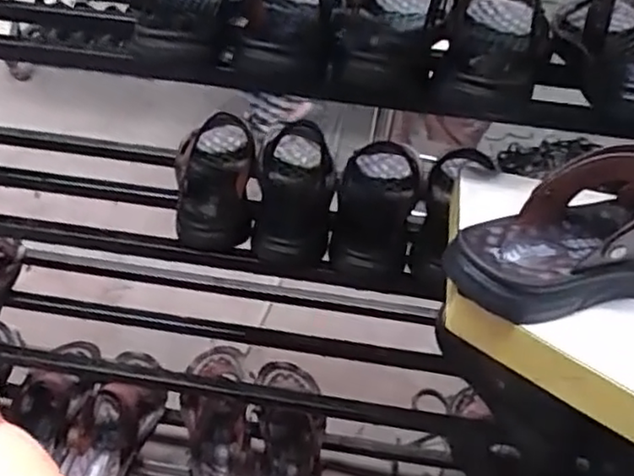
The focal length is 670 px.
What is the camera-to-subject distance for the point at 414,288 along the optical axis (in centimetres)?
75.6

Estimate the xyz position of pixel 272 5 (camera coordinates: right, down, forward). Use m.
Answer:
(-0.050, -0.259, 0.729)

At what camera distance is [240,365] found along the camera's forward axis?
46.53 inches

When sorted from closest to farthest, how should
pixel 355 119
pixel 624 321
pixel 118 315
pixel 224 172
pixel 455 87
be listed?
pixel 624 321
pixel 455 87
pixel 224 172
pixel 118 315
pixel 355 119

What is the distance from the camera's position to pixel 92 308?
1.008m

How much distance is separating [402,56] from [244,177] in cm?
32.2

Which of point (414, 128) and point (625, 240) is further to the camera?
point (414, 128)

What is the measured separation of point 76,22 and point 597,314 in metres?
0.598

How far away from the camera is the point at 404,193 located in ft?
2.861

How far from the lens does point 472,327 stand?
502mm

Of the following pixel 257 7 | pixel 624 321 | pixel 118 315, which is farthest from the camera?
pixel 118 315

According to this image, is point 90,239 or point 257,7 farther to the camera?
point 90,239

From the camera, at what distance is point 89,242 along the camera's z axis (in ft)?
2.547

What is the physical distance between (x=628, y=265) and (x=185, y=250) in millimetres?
465

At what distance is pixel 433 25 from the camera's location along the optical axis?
726 mm

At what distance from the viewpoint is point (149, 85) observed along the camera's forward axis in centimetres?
243.9

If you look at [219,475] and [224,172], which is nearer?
[224,172]

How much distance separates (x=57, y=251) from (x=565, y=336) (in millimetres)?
835

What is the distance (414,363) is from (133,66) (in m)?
0.579

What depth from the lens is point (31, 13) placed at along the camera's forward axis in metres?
0.702

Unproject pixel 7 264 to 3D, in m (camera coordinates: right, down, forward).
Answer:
(-0.478, 0.040, 1.014)

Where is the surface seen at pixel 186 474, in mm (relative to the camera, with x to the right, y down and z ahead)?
(-203, 366, 1051)

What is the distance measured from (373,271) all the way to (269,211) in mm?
159
